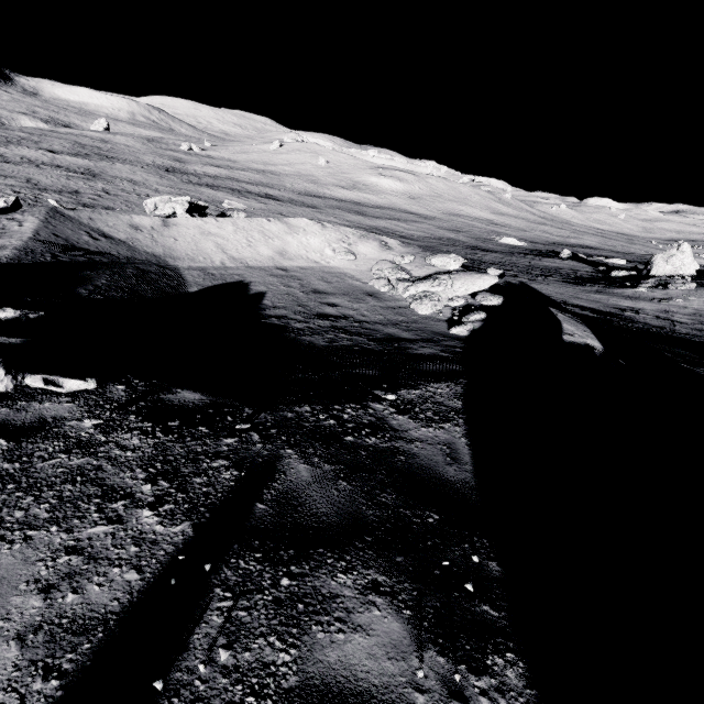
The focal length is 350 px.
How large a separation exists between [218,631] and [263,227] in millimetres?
15845

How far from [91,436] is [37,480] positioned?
607mm

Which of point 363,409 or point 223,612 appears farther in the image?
point 363,409

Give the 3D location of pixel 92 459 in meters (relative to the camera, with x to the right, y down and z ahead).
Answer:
(-2.46, 1.02, 3.34)

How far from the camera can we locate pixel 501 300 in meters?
10.3

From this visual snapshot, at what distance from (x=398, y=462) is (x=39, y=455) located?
3515 mm

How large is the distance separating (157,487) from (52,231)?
1186cm

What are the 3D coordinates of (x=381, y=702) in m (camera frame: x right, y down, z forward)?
(0.15, 1.85, 1.86)

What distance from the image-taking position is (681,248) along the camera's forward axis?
31.9 meters

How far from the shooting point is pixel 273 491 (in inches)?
124

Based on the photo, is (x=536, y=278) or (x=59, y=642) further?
(x=536, y=278)

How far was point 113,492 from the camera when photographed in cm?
300

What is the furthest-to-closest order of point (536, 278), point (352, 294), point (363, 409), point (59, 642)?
1. point (536, 278)
2. point (352, 294)
3. point (363, 409)
4. point (59, 642)

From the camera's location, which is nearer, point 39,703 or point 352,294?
point 39,703

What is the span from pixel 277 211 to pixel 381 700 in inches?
2246

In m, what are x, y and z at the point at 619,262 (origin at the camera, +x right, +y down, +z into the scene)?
(39.43, -13.20, 51.81)

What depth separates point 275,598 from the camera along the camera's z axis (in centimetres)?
230

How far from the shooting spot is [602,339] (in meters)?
10.8

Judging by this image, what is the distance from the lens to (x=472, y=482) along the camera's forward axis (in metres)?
3.82

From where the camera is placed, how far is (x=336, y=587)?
2396 millimetres

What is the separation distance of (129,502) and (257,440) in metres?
1.24

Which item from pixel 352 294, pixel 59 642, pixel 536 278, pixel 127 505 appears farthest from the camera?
pixel 536 278

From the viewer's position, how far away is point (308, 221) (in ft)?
56.0
